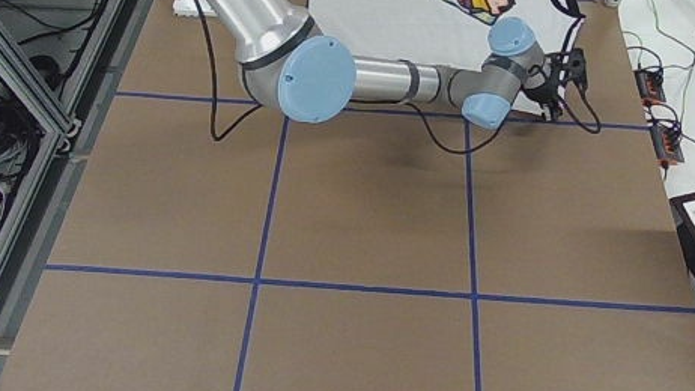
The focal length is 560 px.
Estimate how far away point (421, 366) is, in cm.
93.7
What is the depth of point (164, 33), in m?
1.384
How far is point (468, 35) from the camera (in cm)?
137.4
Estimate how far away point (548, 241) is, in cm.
106.9
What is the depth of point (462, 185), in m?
1.138
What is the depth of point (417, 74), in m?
1.021
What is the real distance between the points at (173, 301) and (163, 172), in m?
0.278
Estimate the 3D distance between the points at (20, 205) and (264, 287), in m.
1.342
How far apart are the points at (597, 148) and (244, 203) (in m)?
0.754
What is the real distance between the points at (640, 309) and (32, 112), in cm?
198.3
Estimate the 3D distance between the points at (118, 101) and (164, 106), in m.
0.106
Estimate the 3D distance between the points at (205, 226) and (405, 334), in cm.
43.3
